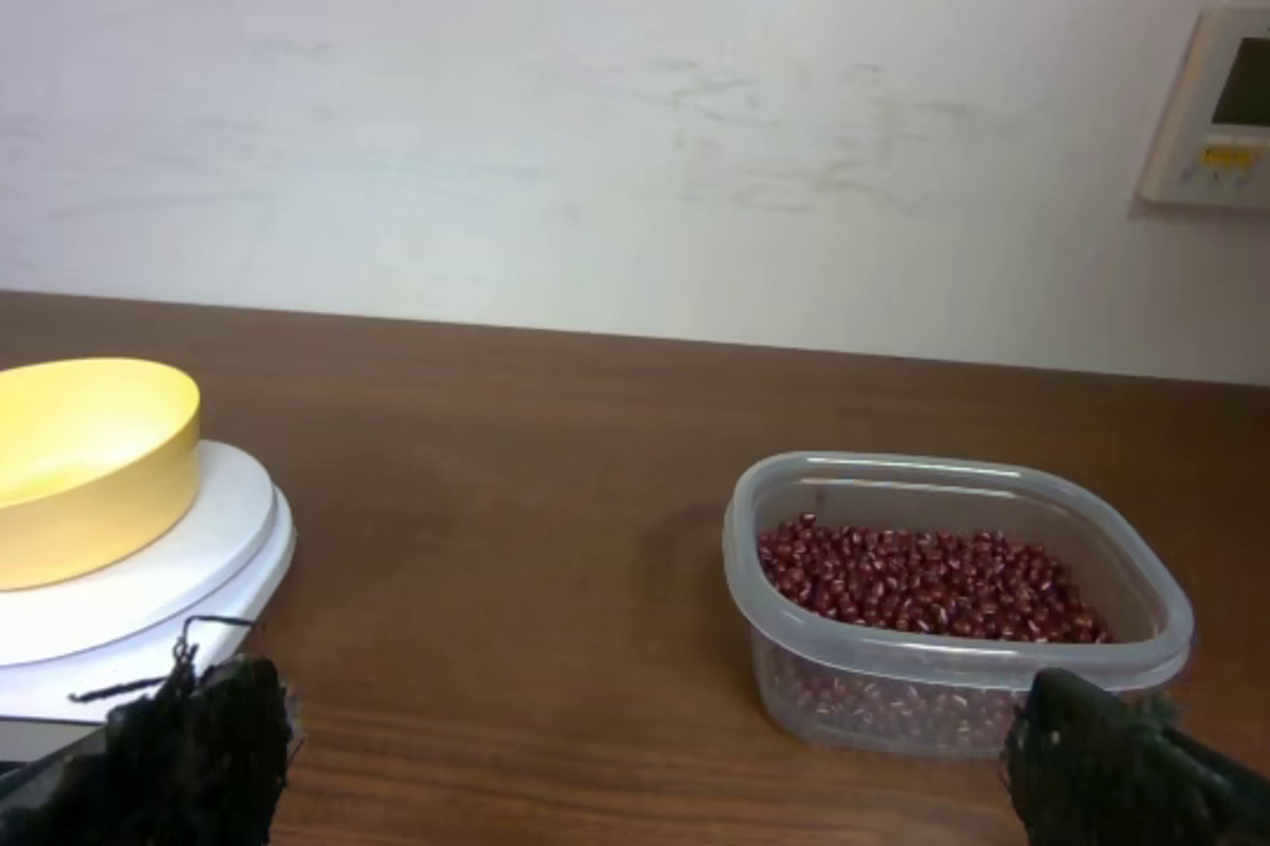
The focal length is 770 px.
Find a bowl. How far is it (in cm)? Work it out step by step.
Position in the image: (871, 689)
Edge pixels: (737, 605), (1188, 605)
Size in pixels = 1188 - 737 = 451 px
Physical size: about 15.9 cm
Depth = focal length * physical size / size in pixels = 770 * 15.9 / 451 = 27.1 cm
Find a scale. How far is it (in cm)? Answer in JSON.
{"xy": [15, 647], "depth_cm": 27.0}
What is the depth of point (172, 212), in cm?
60.4
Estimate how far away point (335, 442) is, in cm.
46.3
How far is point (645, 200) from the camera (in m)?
0.581
